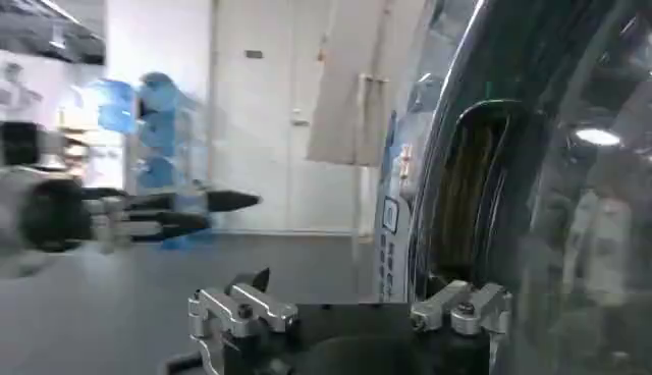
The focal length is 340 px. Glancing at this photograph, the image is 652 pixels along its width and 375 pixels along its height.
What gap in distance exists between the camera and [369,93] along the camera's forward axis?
1542 millimetres

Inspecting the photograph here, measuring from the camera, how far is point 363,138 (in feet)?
5.153

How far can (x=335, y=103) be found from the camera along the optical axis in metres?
1.500

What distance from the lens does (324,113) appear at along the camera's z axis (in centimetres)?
149.9

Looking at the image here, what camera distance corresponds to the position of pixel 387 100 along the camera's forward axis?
157.3cm

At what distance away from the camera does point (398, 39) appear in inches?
58.41

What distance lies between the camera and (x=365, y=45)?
145.4 cm
